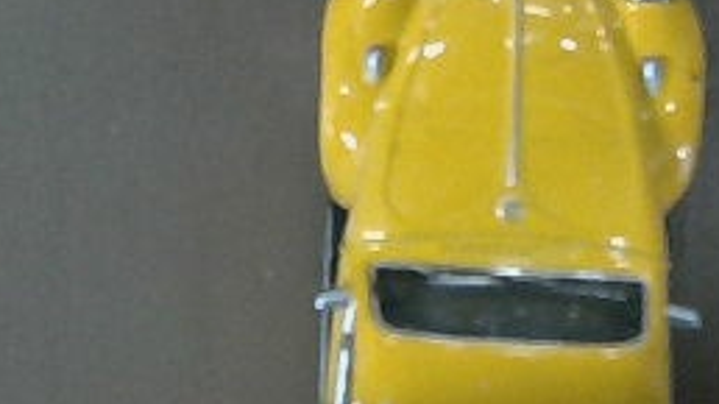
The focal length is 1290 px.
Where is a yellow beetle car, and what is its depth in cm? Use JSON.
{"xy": [508, 45], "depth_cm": 15.1}
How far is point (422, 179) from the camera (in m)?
0.145
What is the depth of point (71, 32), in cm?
18.2
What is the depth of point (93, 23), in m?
0.182
